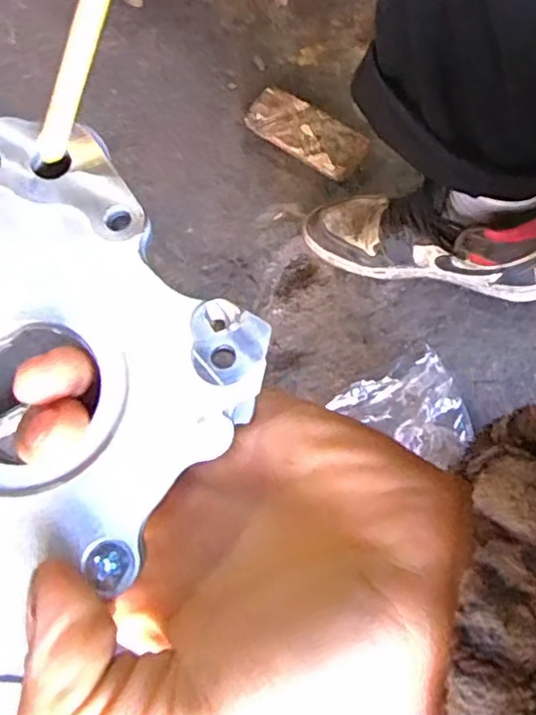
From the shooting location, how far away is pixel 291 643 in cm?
15.4

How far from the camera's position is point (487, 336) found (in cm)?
67.6

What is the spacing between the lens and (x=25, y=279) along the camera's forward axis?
0.609ft

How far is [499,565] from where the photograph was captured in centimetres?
15.3

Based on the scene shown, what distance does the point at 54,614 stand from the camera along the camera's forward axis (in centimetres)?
15.7

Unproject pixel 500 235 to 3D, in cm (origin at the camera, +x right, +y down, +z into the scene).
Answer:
(21.8, -11.8, 54.5)

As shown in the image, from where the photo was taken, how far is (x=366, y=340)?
0.696 meters

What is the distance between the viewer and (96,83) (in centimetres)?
76.0

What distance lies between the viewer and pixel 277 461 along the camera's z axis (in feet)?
0.607

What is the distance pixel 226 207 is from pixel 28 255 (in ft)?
1.952

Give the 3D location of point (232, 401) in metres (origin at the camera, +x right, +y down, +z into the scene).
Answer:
(-0.008, 0.009, 0.181)

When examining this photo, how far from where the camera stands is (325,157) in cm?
73.0

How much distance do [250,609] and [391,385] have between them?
0.458 m

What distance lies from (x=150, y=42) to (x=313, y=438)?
2.645ft

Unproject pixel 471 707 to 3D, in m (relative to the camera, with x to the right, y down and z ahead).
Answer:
(0.045, 0.072, 0.147)
